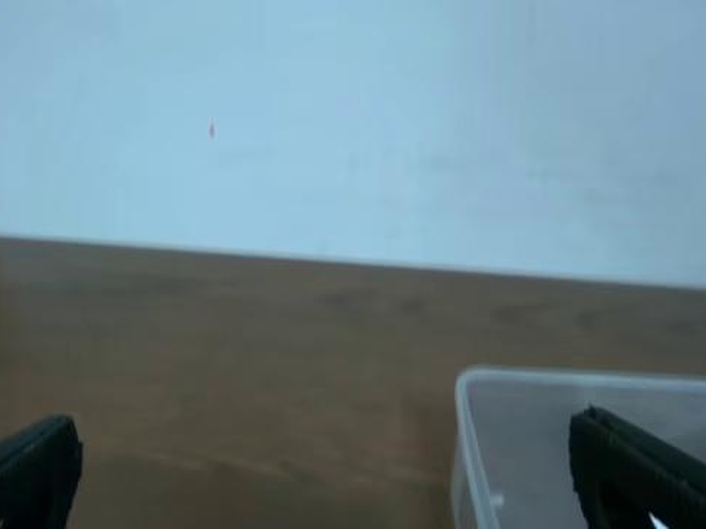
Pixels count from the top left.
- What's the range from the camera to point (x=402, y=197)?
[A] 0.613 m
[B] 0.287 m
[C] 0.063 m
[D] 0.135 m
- A
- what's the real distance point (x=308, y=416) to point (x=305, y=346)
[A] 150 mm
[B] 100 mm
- B
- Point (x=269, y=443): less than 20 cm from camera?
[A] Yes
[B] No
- B
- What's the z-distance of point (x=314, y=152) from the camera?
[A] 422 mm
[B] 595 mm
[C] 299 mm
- B
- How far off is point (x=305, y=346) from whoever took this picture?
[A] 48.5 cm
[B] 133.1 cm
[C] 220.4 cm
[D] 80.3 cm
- A
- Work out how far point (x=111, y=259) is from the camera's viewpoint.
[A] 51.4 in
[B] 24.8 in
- B
